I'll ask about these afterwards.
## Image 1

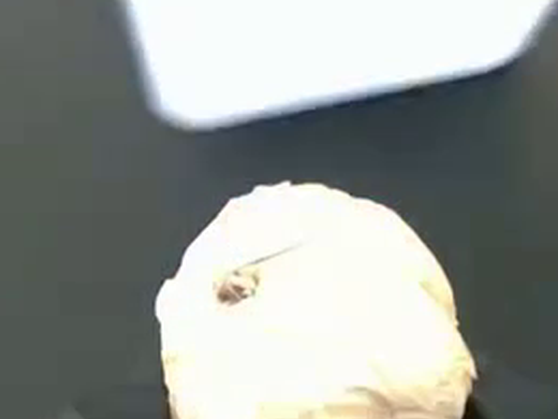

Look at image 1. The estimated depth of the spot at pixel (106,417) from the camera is 72 mm.
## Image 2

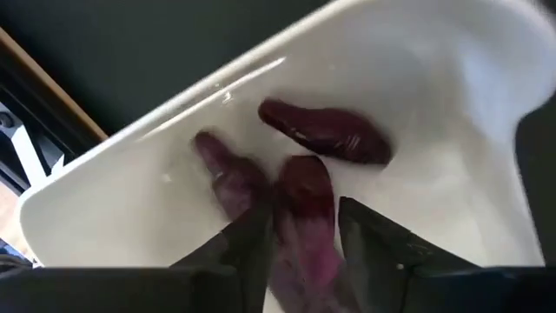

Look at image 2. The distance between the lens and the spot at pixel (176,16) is 129 mm.
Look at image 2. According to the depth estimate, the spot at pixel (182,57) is 137 mm from the camera.
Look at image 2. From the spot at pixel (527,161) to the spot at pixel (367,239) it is 101 mm.
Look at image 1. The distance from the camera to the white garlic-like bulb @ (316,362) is 78 mm.
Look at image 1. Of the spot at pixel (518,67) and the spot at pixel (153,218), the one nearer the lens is the spot at pixel (153,218).
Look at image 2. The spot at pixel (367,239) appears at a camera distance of 76 mm.
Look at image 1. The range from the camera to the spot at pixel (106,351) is 242 mm.
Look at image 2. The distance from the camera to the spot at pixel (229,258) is 62 mm.
